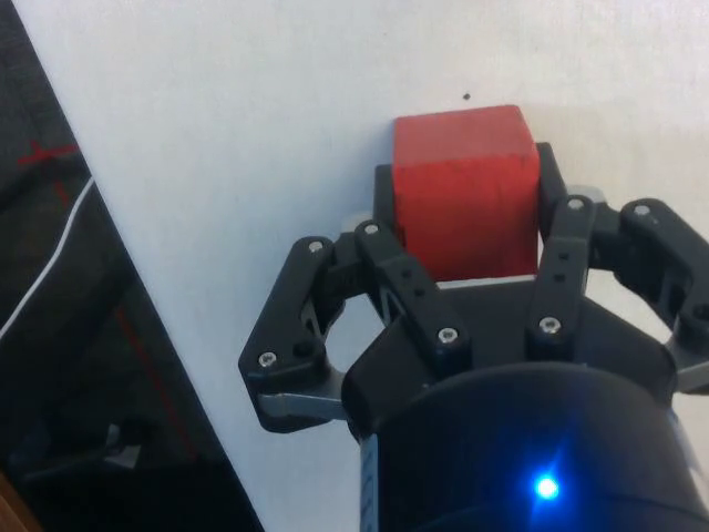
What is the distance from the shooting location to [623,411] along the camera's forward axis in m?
0.114

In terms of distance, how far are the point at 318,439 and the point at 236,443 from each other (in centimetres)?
4.8

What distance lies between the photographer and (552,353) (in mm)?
133

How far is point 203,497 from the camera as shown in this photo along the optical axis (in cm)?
156.6

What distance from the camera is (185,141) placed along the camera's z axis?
0.938ft

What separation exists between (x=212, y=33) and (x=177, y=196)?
0.074m

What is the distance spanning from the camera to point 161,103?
0.912 ft

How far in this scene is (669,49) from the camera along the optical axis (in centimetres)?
24.9

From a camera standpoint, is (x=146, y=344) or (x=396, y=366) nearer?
(x=396, y=366)

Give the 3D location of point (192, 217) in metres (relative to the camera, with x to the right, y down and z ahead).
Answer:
(-0.075, -0.027, 0.306)

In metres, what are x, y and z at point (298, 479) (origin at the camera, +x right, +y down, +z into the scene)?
(-0.034, 0.117, 0.394)

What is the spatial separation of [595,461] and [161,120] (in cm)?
23.3

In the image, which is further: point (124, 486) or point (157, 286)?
point (124, 486)

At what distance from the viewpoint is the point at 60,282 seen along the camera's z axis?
1333mm

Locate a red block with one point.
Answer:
(465, 205)

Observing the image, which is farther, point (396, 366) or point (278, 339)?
point (278, 339)

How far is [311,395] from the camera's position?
15.8cm

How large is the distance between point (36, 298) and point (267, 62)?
1.259m
